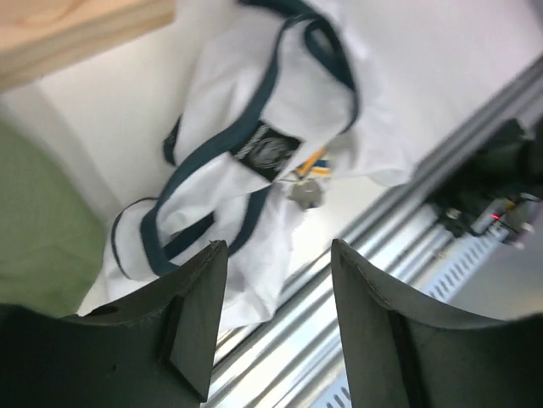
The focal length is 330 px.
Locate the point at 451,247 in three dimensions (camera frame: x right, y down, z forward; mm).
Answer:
(222, 55, 416)

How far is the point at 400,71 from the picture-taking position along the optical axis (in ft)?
1.364

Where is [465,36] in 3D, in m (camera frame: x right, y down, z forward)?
(0.266, -0.236, 0.459)

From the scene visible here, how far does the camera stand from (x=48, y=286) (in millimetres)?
271

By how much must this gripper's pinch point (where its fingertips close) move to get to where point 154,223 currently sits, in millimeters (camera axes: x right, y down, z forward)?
(-79, -7, 65)

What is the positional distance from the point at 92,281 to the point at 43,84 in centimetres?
17.6

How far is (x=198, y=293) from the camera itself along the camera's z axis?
0.098 meters

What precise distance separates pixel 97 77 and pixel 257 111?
16.4 cm

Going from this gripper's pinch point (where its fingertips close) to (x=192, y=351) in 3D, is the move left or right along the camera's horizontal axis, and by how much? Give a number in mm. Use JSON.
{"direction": "left", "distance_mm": 24}

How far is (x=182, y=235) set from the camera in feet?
0.909

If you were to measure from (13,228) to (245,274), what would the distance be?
0.175 m

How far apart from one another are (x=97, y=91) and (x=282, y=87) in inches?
6.65

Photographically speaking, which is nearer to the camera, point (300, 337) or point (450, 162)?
point (300, 337)

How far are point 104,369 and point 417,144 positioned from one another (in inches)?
16.91

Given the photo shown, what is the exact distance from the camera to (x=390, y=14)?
0.418 meters

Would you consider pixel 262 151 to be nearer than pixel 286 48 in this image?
Yes

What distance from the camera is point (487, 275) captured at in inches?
16.96

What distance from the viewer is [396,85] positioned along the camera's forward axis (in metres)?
0.412

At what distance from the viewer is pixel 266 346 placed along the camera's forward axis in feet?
1.085

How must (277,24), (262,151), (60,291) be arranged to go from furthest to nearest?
(277,24) → (60,291) → (262,151)

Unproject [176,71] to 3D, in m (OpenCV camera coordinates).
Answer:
(-0.098, -0.130, 0.324)

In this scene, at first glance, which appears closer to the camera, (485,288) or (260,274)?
(260,274)

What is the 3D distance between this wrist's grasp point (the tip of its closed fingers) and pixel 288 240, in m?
0.154

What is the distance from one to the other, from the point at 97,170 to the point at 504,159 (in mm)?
437

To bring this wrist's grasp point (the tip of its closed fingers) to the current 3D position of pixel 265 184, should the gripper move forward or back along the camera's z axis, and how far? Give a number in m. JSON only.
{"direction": "forward", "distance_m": 0.097}

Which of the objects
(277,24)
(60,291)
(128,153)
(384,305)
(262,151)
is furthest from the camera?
(277,24)

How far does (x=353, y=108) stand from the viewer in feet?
1.025
